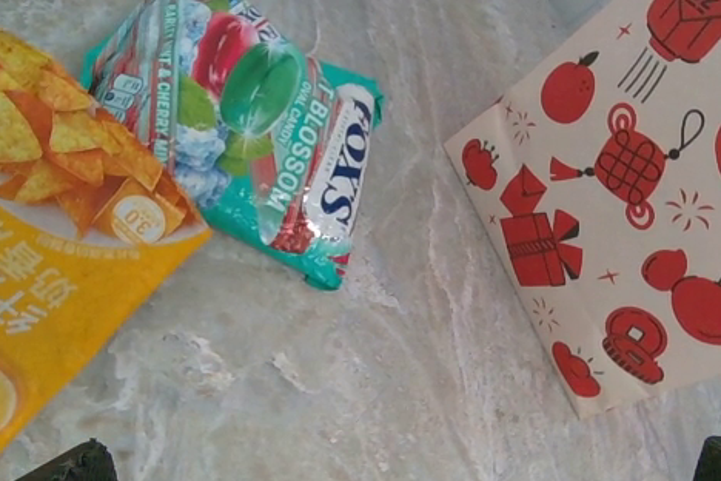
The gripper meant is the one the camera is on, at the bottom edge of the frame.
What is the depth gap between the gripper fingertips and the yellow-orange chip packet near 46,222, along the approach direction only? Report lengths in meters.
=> 0.134m ahead.
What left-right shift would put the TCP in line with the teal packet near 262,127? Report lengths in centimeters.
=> It's 6.5cm left.
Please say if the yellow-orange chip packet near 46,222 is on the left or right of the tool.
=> Left, that's it.
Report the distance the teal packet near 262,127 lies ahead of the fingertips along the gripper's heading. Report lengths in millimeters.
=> Still 215mm.
